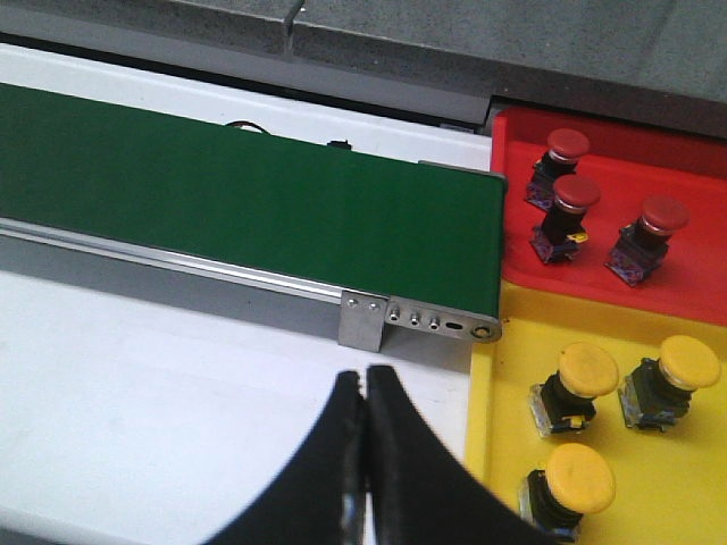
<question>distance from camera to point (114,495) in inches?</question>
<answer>Approx. 14.1 inches.</answer>
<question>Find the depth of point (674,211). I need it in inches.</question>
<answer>Approx. 17.6 inches.</answer>
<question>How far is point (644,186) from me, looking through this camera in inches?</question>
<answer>Approx. 23.2 inches.</answer>
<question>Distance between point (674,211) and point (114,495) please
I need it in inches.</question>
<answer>Approx. 17.9 inches.</answer>
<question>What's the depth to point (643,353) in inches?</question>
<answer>Approx. 17.8 inches.</answer>
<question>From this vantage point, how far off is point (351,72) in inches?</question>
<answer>Approx. 24.0 inches.</answer>
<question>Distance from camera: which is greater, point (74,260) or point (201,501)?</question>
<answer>Point (74,260).</answer>
